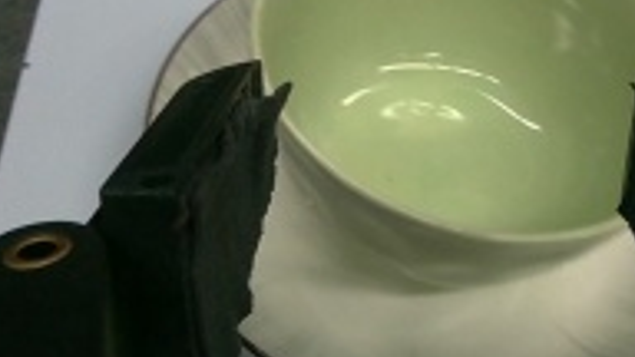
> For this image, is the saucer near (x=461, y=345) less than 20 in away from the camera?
yes
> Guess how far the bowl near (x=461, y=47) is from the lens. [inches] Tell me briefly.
9.6 in from the camera.
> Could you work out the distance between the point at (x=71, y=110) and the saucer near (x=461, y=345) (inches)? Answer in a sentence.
I'd say 6.0 in.
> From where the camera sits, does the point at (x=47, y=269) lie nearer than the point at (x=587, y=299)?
yes
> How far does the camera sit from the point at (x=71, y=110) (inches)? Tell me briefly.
Maybe 10.1 in.
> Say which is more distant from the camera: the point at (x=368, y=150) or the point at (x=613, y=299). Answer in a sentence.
The farther one is the point at (x=368, y=150).
